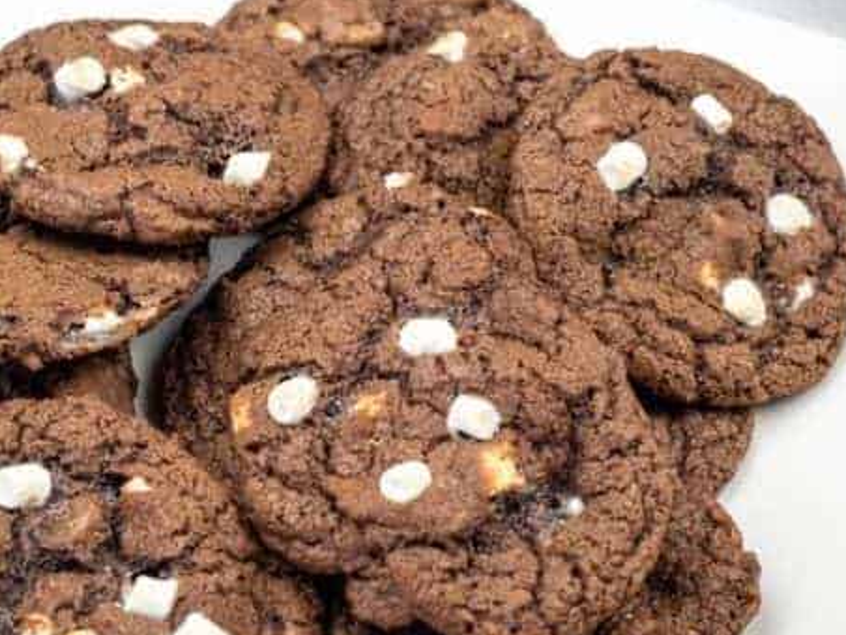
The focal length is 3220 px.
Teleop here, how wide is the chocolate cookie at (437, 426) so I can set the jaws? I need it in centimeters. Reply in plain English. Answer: From the image, the width of the chocolate cookie at (437, 426) is estimated at 7.2 cm.
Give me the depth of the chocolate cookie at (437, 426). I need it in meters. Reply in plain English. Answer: The chocolate cookie at (437, 426) is at a depth of 0.456 m.
